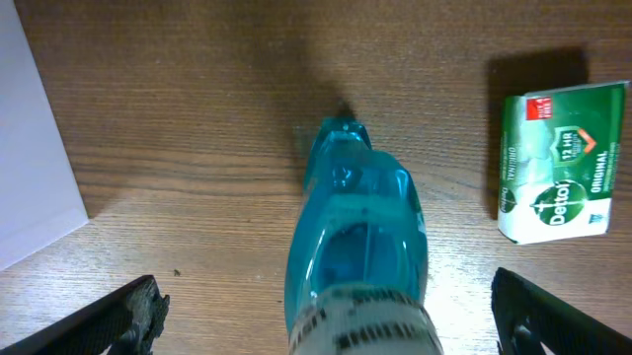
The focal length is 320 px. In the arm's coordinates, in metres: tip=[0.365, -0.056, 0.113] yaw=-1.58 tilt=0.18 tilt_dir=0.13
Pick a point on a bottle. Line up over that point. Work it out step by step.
Bottle: at (356, 274)
Where the gripper would land: (318, 184)
Offset right in the picture ≈ 0.011 m
Offset up in the picture ≈ 0.017 m, ignoring height (the point only appears below the landing spot because of the viewpoint)
Picture right, in the arm's axes = (cos(yaw), sin(yaw)) = (cos(-1.58), sin(-1.58)) = (-0.009, -1.000)
Picture up, in the arm's axes = (-sin(yaw), cos(yaw)) = (1.000, -0.009)
Move = offset right × picture right + offset up × picture up = 0.011 × (-0.009, -1.000) + 0.017 × (1.000, -0.009) = (0.017, -0.011) m
New position = tip + move = (0.365, -0.056) + (0.017, -0.011) = (0.382, -0.067) m
Length of the move = √(0.017² + (-0.011)²) = 0.02025 m
Already lined up (within 0.02 m)? 0.02025 ≥ 0.02, so no
